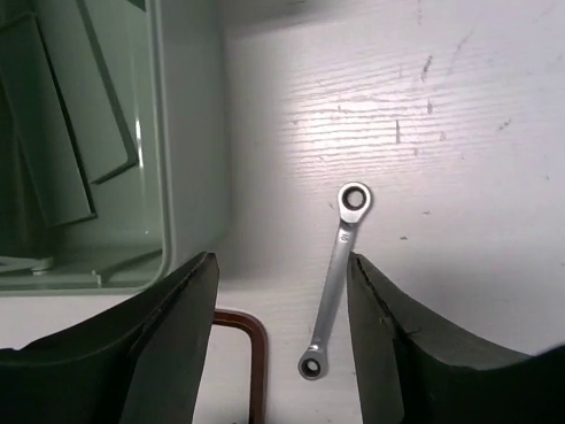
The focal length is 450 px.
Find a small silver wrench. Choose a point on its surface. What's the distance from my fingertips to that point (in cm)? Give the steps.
Where the fingertips would meet: at (281, 265), depth ≈ 14.9 cm
Small silver wrench: at (354, 195), depth ≈ 29.8 cm
Ahead = object depth - fingertip depth = 29.8 - 14.9 = 14.9 cm
Right of the fingertips ≈ 4.2 cm
Down from the fingertips ≈ -2.9 cm
Distance = √(ahead² + right² + down²) = √(14.9² + 4.2² + (-2.9)²) = 15.7 cm
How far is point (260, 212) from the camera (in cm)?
31.6
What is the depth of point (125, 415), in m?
0.074
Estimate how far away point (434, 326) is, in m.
0.088
